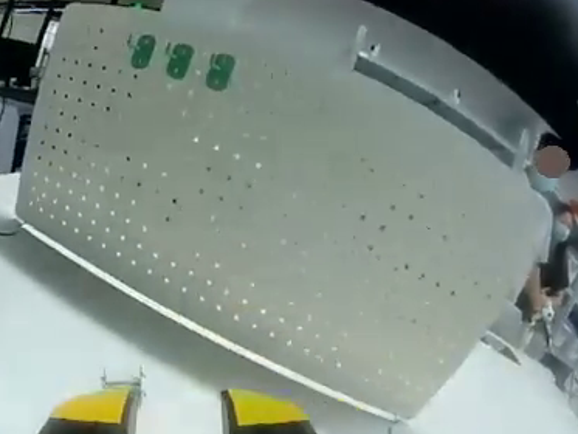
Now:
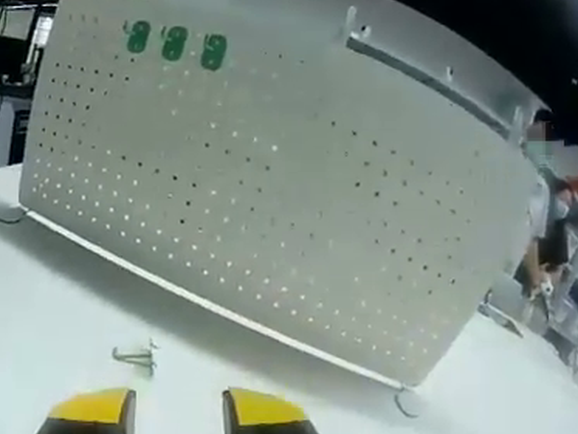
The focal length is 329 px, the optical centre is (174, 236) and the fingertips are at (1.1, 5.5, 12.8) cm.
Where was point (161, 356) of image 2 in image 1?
[150, 384]
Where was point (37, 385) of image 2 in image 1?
[25, 399]
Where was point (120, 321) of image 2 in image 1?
[111, 345]
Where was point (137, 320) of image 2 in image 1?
[128, 345]
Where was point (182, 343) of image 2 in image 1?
[173, 371]
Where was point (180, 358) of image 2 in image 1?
[170, 386]
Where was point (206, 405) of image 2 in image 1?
[203, 413]
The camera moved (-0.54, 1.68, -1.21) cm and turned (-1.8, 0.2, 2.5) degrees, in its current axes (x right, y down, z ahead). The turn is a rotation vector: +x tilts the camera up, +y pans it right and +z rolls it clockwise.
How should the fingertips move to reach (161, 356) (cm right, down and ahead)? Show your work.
Match in image 1: (150, 384)
Lens distortion: too large to triangulate
Depth by eye ≈ 34.1 cm
Right of the camera ≈ -1.5 cm
Down from the camera ≈ 13.0 cm
Offset = (right, down, depth) - fingertips = (-1.5, 13.0, 34.1) - (1.1, 5.5, 12.8) = (-2.6, 7.5, 21.3) cm
Between the fingers? no
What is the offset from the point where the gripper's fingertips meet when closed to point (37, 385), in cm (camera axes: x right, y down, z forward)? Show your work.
Match in image 1: (25, 399)
Lens distortion: too large to triangulate
Depth by eye ≈ 25.8 cm
Right of the camera ≈ -12.4 cm
Down from the camera ≈ 13.5 cm
Offset = (right, down, depth) - fingertips = (-12.4, 13.5, 25.8) - (1.1, 5.5, 12.8) = (-13.5, 8.0, 13.0) cm
Between the fingers? no
